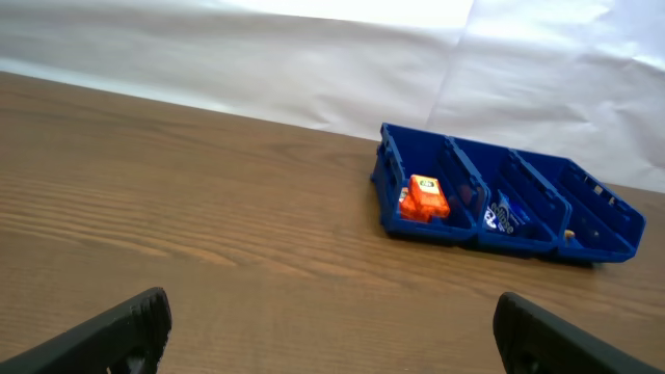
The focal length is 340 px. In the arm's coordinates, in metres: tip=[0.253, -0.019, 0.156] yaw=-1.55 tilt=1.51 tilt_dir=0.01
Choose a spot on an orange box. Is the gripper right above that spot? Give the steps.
Orange box: pixel (430, 202)
Going straight down, the gripper lands: below the image
Offset right in the image ≈ 0.133 m
Offset up in the image ≈ 0.279 m
Image right, in the arm's axes = (cos(yaw), sin(yaw)) = (cos(-1.55), sin(-1.55)) = (0.021, -1.000)
Image up, in the arm's axes = (-sin(yaw), cos(yaw)) = (1.000, 0.021)
Move = offset right · image right + offset up · image up = 0.133 · (0.021, -1.000) + 0.279 · (1.000, 0.021) = (0.282, -0.127) m
Goal = tip + move = (0.253, -0.019) + (0.282, -0.127) = (0.535, -0.146) m
Length of the move = √(0.282² + (-0.127)²) = 0.309 m
Lined up (within 0.02 m)? 0.309 ≥ 0.02, so no
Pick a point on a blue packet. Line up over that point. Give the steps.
Blue packet: pixel (509, 221)
Going straight down, the gripper lands: below the image
Offset right in the image ≈ 0.251 m
Offset up in the image ≈ 0.303 m
Image right, in the arm's axes = (cos(yaw), sin(yaw)) = (cos(-1.55), sin(-1.55)) = (0.021, -1.000)
Image up, in the arm's axes = (-sin(yaw), cos(yaw)) = (1.000, 0.021)
Move = offset right · image right + offset up · image up = 0.251 · (0.021, -1.000) + 0.303 · (1.000, 0.021) = (0.308, -0.245) m
Goal = tip + move = (0.253, -0.019) + (0.308, -0.245) = (0.561, -0.264) m
Length of the move = √(0.308² + (-0.245)²) = 0.394 m
Lined up before moving (within 0.02 m)? 0.394 ≥ 0.02, so no
